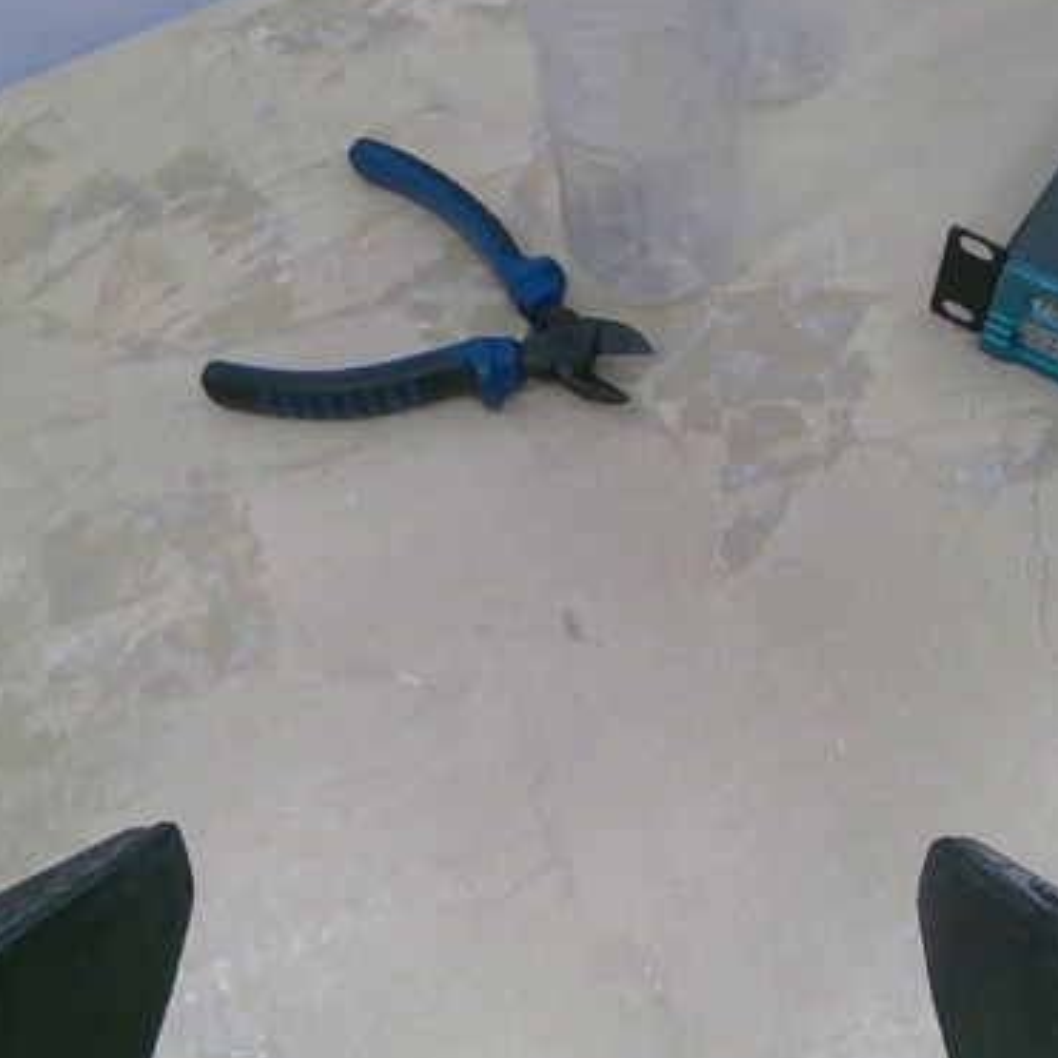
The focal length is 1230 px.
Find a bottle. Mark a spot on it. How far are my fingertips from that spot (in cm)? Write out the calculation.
Where the fingertips would meet: pixel (550, 857), depth ≈ 14.8 cm
Bottle: pixel (634, 21), depth ≈ 32.7 cm
Forward = object depth - fingertip depth = 32.7 - 14.8 = 17.9 cm
Right of the fingertips ≈ 1.3 cm
Down from the fingertips ≈ -19.3 cm
Distance = √(forward² + right² + down²) = √(17.9² + 1.3² + (-19.3)²) = 26.4 cm
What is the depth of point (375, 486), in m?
0.417
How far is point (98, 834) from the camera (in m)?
0.377
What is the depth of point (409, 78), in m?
0.489
